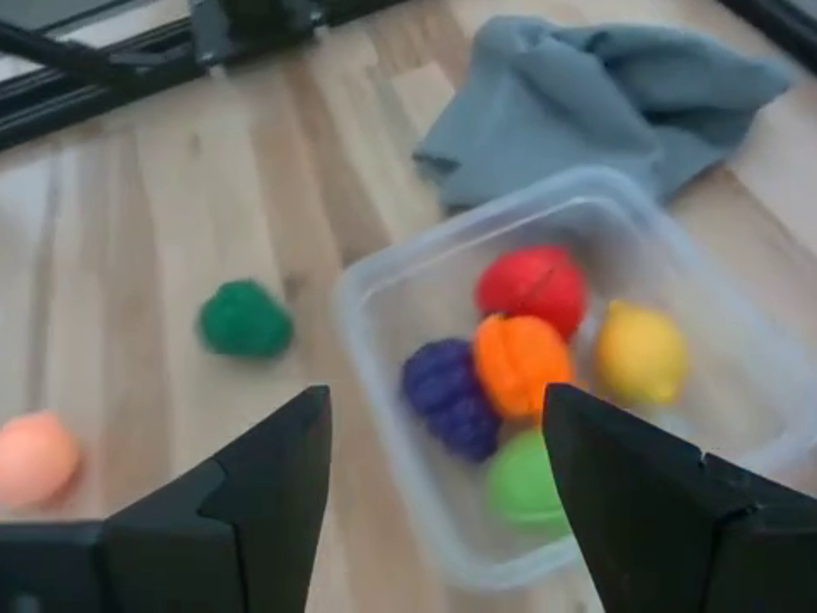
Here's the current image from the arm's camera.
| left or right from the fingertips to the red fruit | right |
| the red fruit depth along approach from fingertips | 0.174 m |
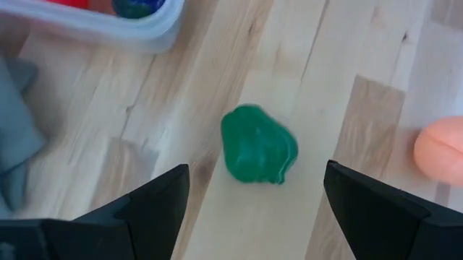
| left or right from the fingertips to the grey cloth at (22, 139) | left |
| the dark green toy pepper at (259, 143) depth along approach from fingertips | 0.038 m |
